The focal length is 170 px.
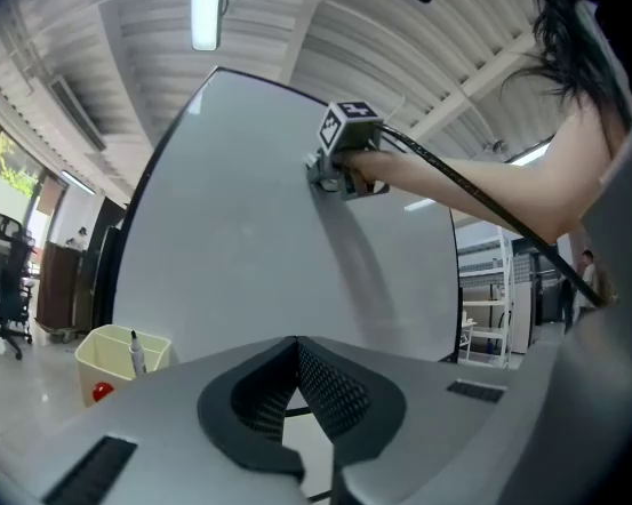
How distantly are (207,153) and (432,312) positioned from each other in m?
0.805

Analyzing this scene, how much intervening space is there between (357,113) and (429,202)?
0.615 metres

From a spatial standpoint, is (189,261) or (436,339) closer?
(189,261)

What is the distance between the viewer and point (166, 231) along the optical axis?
0.760 ft

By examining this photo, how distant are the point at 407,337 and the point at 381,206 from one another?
0.398 m

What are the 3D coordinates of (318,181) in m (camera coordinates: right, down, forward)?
(0.006, -0.157, 0.362)

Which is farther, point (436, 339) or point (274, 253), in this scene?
point (436, 339)

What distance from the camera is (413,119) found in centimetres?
154.8

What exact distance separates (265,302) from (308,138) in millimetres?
416

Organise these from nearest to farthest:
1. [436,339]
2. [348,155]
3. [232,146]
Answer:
[348,155]
[232,146]
[436,339]

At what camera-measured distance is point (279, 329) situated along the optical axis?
295 millimetres

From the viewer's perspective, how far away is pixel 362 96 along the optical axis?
4.592ft

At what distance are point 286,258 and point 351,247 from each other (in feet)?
0.539

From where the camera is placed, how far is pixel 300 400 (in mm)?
282

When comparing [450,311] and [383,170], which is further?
[450,311]

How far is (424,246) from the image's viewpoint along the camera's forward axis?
0.573 meters

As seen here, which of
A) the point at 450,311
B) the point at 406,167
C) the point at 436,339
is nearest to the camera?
the point at 406,167

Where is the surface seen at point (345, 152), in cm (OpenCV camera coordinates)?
(5.2, -16.9, 26.8)

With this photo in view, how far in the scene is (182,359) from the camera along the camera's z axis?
0.675 ft

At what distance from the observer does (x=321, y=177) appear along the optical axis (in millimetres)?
332

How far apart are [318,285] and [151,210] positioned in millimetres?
348

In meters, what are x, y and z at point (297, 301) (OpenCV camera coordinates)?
(-0.034, 0.093, 0.322)

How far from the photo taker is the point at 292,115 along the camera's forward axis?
40.1 centimetres
